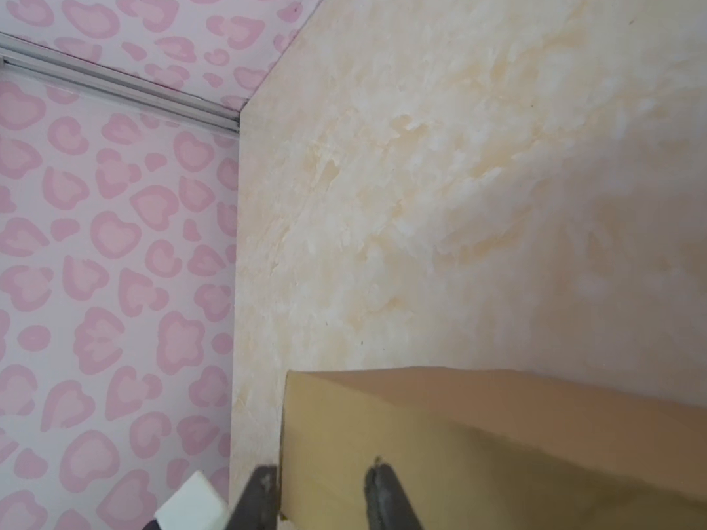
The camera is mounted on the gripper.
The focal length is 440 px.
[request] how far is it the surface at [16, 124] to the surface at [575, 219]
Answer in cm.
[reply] 72.5
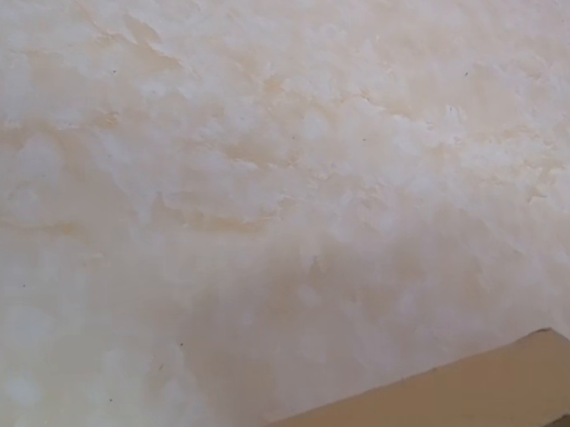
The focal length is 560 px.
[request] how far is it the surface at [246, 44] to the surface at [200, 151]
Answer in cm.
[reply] 9.7
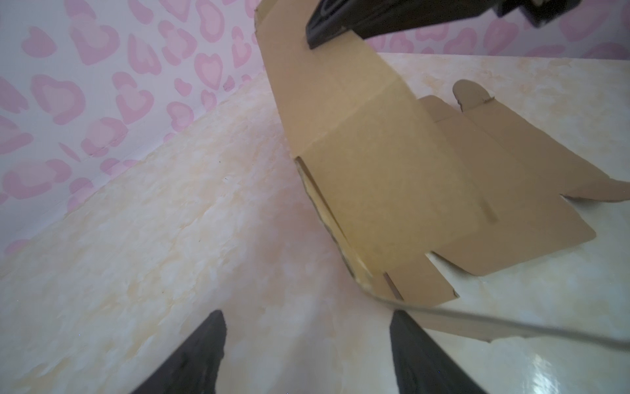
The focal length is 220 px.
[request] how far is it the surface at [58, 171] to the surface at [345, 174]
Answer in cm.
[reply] 51.0
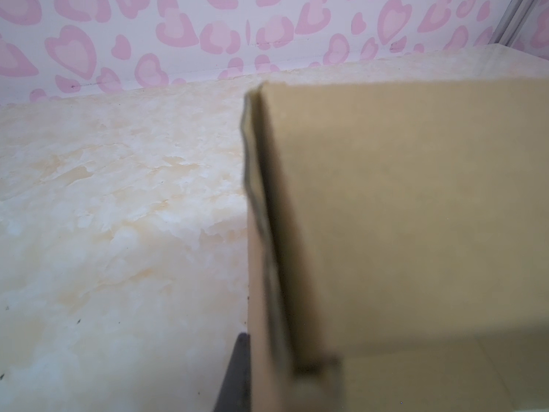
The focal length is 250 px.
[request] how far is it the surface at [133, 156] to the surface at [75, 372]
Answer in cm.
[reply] 22.3
